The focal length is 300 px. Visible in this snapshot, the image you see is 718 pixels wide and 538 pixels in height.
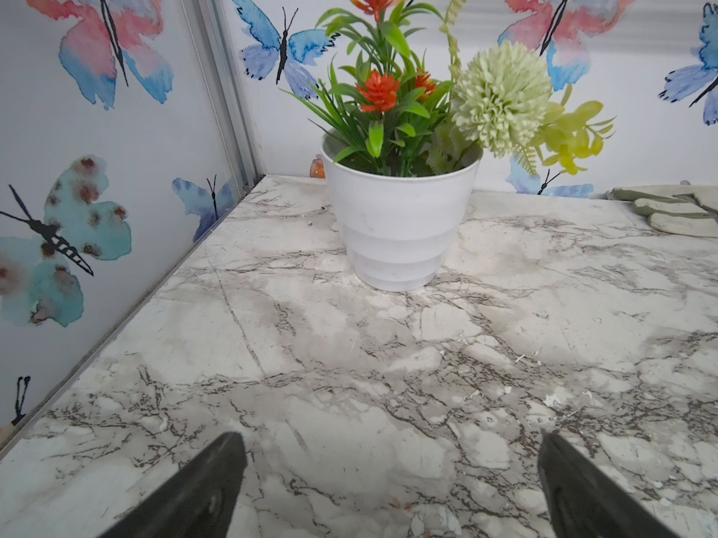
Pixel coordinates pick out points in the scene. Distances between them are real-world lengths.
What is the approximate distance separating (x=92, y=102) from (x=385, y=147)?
10.76 inches

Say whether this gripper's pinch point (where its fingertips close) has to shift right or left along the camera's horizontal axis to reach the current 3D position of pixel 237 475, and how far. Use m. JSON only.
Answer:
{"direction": "left", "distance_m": 0.046}

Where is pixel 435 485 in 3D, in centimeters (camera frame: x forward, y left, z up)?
(16.8, -4.4, -11.6)

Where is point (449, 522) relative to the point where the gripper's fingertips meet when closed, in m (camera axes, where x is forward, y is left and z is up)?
(0.062, -0.040, -0.075)

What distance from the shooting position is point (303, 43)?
403mm

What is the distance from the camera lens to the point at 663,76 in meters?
0.34

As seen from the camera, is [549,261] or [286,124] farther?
[286,124]

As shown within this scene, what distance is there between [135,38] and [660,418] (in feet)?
1.78

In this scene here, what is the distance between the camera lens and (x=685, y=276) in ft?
0.91

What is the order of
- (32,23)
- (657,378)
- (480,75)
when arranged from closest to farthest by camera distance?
1. (480,75)
2. (657,378)
3. (32,23)

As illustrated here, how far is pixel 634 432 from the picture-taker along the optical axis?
0.18 metres

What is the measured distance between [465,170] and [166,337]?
0.26m

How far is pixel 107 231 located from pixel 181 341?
0.14 m

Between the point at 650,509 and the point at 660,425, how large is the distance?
5.6cm

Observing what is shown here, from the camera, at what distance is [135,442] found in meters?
0.20

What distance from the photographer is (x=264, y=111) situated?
1.515 feet

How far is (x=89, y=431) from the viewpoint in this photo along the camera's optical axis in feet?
0.68

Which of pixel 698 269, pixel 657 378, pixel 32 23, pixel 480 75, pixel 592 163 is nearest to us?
pixel 480 75

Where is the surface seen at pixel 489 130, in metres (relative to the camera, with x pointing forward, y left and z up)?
(0.185, -0.083, 0.082)

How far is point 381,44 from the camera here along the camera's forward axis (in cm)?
19.3

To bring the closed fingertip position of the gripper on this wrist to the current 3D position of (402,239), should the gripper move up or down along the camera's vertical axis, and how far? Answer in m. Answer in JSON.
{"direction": "up", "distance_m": 0.073}

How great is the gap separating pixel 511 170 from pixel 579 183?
4.08 inches

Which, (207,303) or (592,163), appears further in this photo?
(592,163)

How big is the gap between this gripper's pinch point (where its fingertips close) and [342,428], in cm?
11.2

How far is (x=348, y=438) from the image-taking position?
7.50 inches

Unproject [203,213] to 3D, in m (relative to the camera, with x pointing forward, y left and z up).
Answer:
(0.425, 0.204, 0.069)

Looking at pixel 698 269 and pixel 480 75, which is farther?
pixel 698 269
